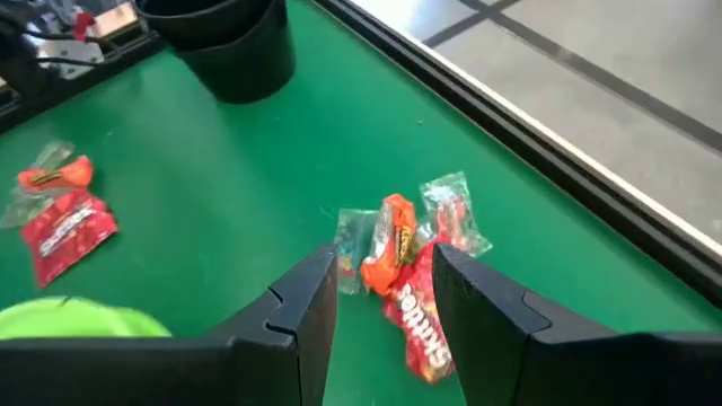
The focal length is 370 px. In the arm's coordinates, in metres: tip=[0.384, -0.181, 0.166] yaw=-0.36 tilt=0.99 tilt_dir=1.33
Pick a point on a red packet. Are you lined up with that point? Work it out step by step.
Red packet: pixel (424, 325)
Going straight down, the gripper lands at: (420, 369)
Error right in the image ≈ 0.006 m
Error up in the image ≈ 0.025 m
Image right, in the arm's axes = (cos(yaw), sin(yaw)) = (cos(-0.36), sin(-0.36)) = (0.936, -0.352)
Image up, in the arm's axes = (-sin(yaw), cos(yaw)) = (0.352, 0.936)
Move = error right * image right + error up * image up = 0.006 * (0.936, -0.352) + 0.025 * (0.352, 0.936) = (0.014, 0.021) m
Goal = tip + move = (0.384, -0.181) + (0.014, 0.021) = (0.398, -0.160) m
Length of the move = sqrt(0.014^2 + 0.021^2) = 0.025 m
Lined up (within 0.02 m)? 0.025 >= 0.02, so no
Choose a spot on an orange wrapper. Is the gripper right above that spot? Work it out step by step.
Orange wrapper: pixel (393, 253)
Going straight down, the gripper lands at: (420, 369)
Error right in the image ≈ -0.012 m
Error up in the image ≈ 0.077 m
Image right, in the arm's axes = (cos(yaw), sin(yaw)) = (cos(-0.36), sin(-0.36)) = (0.936, -0.352)
Image up, in the arm's axes = (-sin(yaw), cos(yaw)) = (0.352, 0.936)
Move = error right * image right + error up * image up = -0.012 * (0.936, -0.352) + 0.077 * (0.352, 0.936) = (0.016, 0.076) m
Goal = tip + move = (0.384, -0.181) + (0.016, 0.076) = (0.400, -0.105) m
Length of the move = sqrt(0.016^2 + 0.076^2) = 0.078 m
Lined up (within 0.02 m)? 0.078 >= 0.02, so no
